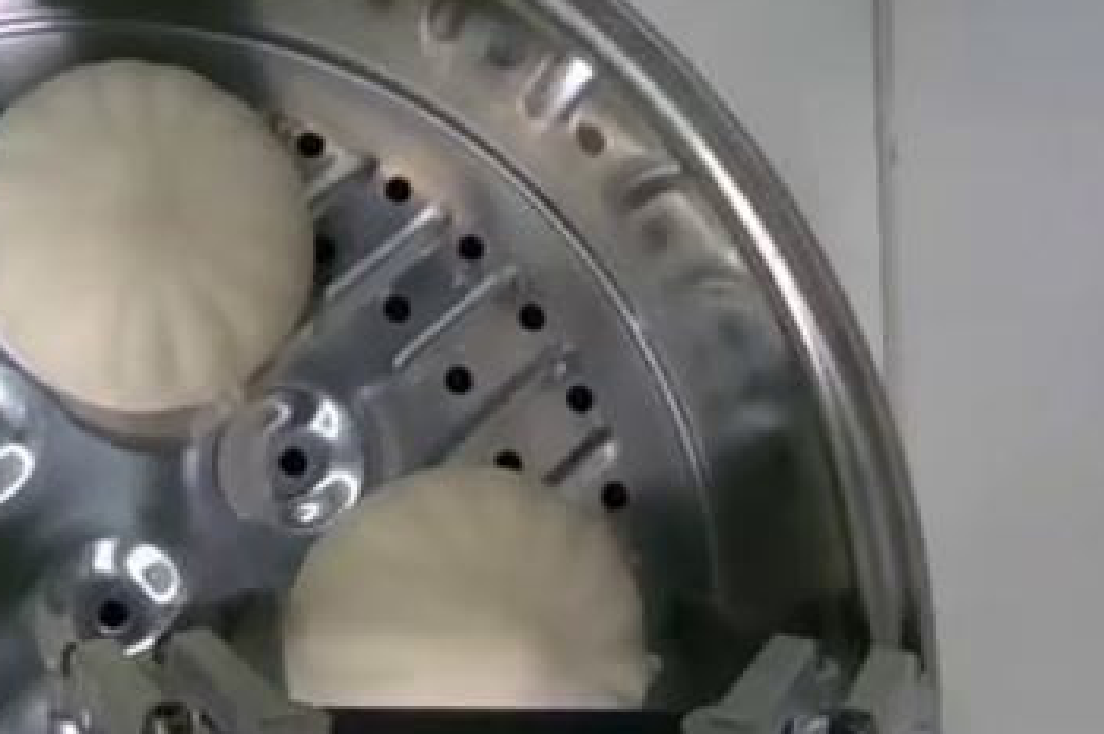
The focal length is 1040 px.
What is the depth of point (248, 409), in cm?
24.1
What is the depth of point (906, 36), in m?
0.470
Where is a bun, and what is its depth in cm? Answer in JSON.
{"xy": [463, 593], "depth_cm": 19.5}
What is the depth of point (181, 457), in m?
0.236
